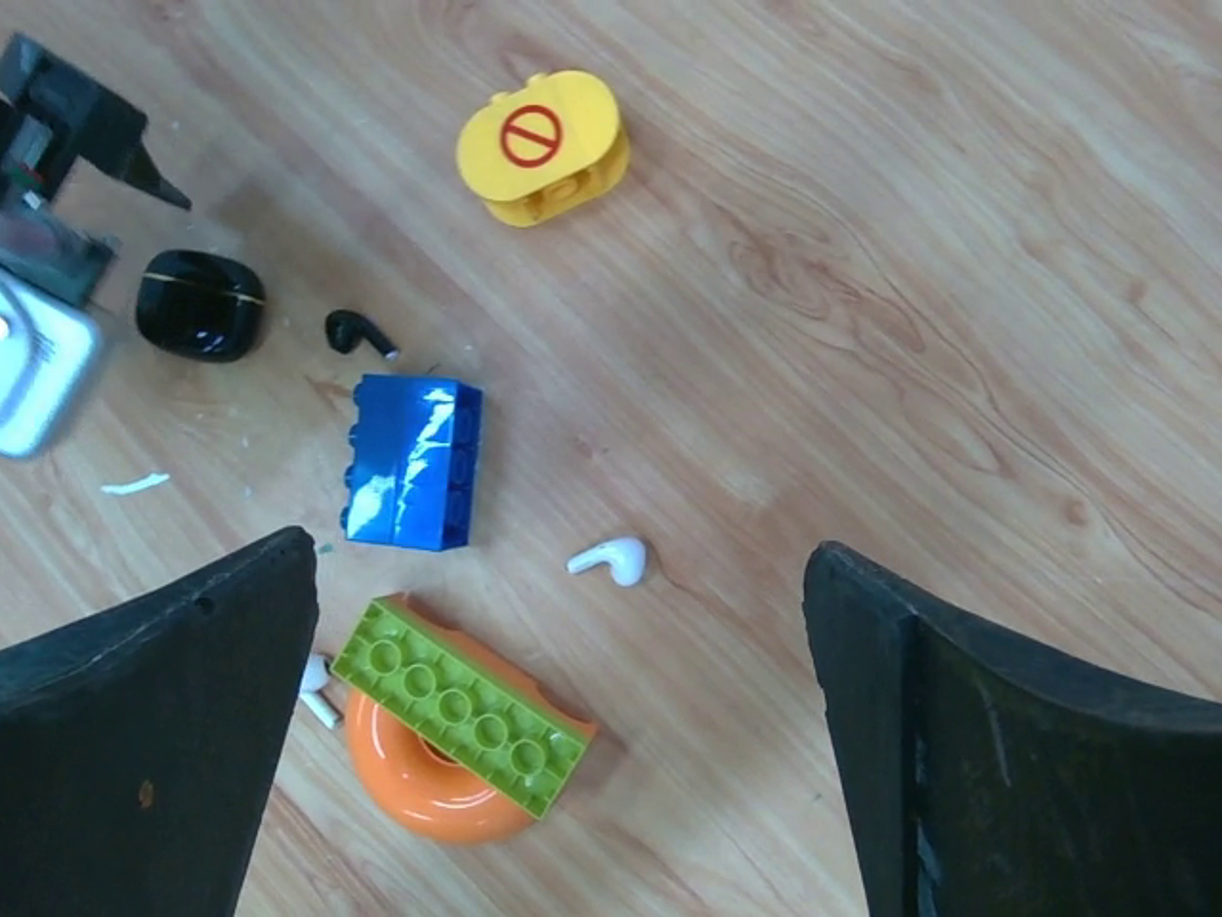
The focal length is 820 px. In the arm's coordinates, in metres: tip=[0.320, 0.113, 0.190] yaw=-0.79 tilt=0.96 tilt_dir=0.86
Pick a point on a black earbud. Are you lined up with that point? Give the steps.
Black earbud: at (348, 329)
Going straight down, the gripper lands at: (635, 534)
Gap right in the picture ≈ -0.117 m
Gap up in the picture ≈ 0.085 m
Picture right, in the arm's axes = (cos(yaw), sin(yaw)) = (cos(-0.79), sin(-0.79)) = (0.704, -0.710)
Picture up, in the arm's axes = (-sin(yaw), cos(yaw)) = (0.710, 0.704)
Move = gap right × picture right + gap up × picture up = -0.117 × (0.704, -0.710) + 0.085 × (0.710, 0.704) = (-0.022, 0.143) m
Target = tip + move = (0.320, 0.113) + (-0.022, 0.143) = (0.298, 0.256) m
Distance to move = √((-0.022)² + 0.143²) = 0.145 m
Lined up (within 0.02 m)? 0.145 ≥ 0.02, so no
